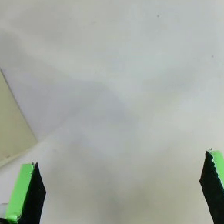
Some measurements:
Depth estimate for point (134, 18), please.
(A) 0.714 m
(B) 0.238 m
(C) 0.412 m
(B)

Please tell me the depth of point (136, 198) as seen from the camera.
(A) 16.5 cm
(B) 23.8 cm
(B)

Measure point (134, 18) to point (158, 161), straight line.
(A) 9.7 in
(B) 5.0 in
(B)

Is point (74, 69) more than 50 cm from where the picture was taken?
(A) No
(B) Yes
(A)

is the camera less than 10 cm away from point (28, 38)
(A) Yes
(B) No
(B)

